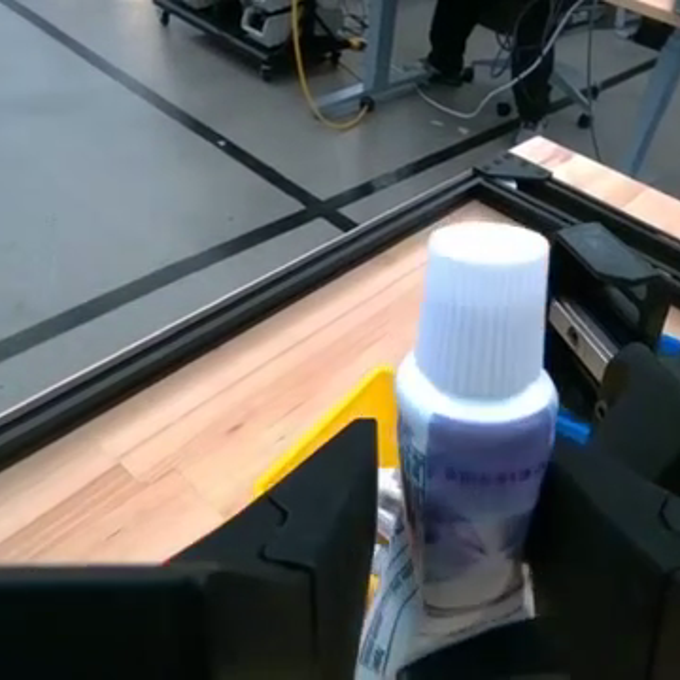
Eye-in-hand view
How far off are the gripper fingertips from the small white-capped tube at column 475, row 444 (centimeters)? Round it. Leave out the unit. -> 3
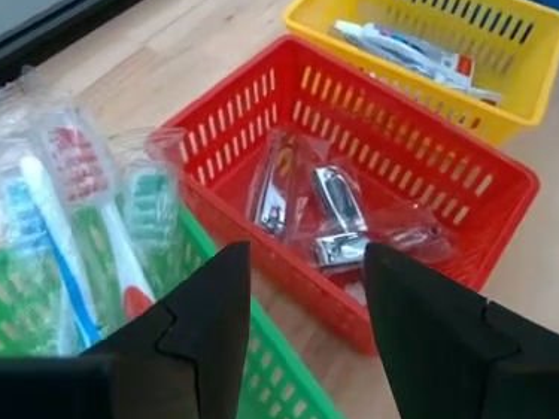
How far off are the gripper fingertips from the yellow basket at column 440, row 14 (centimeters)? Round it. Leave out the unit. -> 29
